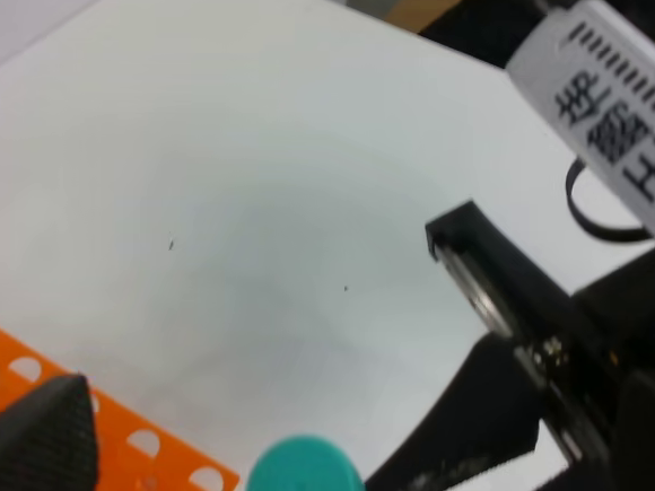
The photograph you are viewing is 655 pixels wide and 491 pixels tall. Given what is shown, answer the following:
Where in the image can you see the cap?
(305, 482)

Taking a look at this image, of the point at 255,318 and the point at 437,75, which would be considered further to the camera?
the point at 437,75

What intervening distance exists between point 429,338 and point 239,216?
0.450ft

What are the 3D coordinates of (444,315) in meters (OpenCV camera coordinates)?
(0.067, 0.040, 0.392)

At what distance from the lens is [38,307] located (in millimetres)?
367

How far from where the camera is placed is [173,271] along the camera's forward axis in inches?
15.40

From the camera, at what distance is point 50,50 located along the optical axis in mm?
512

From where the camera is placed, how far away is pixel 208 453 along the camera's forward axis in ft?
1.07

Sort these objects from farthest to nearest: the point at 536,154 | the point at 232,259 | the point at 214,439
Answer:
the point at 536,154 → the point at 232,259 → the point at 214,439

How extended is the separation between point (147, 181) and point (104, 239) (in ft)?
0.17

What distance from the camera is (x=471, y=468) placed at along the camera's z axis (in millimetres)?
171

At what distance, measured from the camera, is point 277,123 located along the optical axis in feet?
1.57

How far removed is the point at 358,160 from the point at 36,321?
8.76 inches

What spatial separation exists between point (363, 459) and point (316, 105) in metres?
0.26

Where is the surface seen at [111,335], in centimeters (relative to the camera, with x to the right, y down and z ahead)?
(-11.3, 4.7, 36.1)

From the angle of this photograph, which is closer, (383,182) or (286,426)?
(286,426)

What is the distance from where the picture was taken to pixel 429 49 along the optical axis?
1.819 feet

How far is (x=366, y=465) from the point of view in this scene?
33.4 cm
